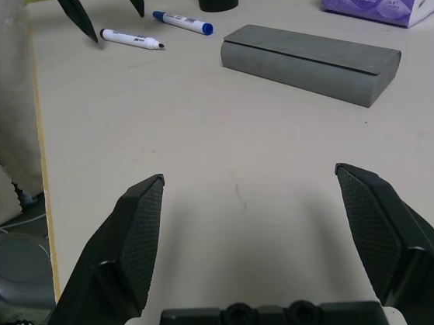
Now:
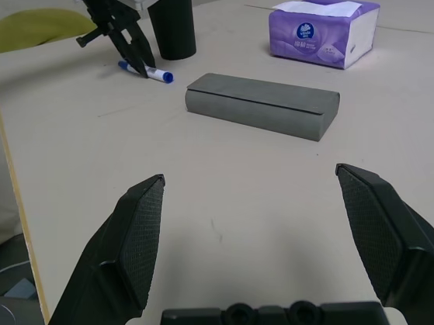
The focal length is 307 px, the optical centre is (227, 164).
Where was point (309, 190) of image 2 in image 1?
[352, 161]
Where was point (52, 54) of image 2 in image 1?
[90, 3]
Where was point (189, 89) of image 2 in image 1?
[225, 41]
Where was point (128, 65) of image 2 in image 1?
[164, 15]
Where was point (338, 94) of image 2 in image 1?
[399, 53]
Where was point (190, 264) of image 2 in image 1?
[209, 231]
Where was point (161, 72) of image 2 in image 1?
[201, 23]
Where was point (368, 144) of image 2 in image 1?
[430, 115]
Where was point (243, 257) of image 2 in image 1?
[268, 229]
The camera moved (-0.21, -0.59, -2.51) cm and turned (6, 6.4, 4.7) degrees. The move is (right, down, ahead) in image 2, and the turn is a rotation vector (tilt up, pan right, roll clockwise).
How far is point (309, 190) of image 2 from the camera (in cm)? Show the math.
Match in image 1: (352, 161)
Lens distortion: small
Without the rotation = (352, 161) rotated by (-6, -6.4, -4.7) degrees = (315, 184)
Disparity in x = 315 − 309 = 6 px, too small to triangulate
Depth ≈ 23.4 cm
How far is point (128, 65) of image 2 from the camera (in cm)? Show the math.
Match in image 1: (164, 15)
Lens distortion: small
Without the rotation = (164, 15) rotated by (-6, -6.4, -4.7) degrees = (120, 56)
Disparity in y = 56 − 65 = -9 px, too small to triangulate
Depth ≈ 46.0 cm
